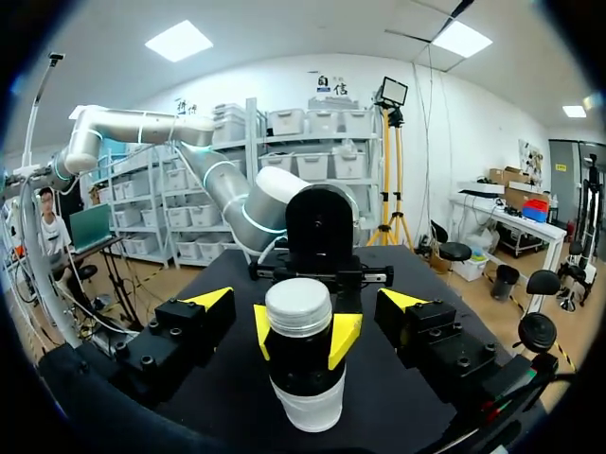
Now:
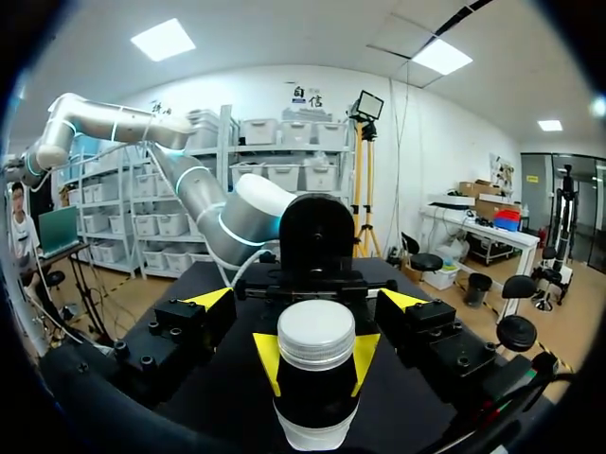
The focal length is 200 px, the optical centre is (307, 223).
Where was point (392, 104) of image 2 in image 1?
[417, 89]
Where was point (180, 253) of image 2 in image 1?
[213, 243]
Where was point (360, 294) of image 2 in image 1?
[356, 278]
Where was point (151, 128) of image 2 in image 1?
[176, 128]
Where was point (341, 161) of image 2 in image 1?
[370, 148]
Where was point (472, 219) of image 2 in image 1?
[501, 208]
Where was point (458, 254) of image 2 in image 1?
[488, 245]
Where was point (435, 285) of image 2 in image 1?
[464, 275]
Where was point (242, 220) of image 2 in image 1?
[263, 210]
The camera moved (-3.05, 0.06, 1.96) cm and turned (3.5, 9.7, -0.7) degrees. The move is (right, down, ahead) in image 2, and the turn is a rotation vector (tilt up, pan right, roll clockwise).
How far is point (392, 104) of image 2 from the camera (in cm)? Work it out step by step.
Same point in image 1: (417, 89)
Lens distortion: too large to triangulate
Depth by eye ~ 209.1 cm
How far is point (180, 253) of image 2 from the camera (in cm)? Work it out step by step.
Same point in image 1: (213, 243)
Lens distortion: too large to triangulate
Depth by eye ~ 155.3 cm
